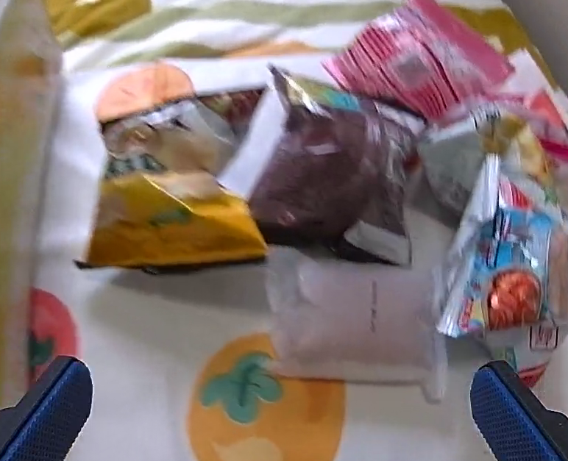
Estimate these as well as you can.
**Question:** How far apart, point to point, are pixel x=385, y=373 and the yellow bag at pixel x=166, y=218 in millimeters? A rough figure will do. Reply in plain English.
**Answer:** Just about 143 millimetres.

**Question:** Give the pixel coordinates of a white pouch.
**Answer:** x=350, y=321

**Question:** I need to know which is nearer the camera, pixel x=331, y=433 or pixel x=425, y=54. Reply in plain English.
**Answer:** Pixel x=331, y=433.

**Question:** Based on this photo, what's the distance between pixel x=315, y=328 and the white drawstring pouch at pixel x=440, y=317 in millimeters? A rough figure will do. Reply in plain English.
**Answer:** I can't find the white drawstring pouch in this picture.

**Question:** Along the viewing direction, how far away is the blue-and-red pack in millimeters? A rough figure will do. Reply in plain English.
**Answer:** The blue-and-red pack sits about 216 millimetres away.

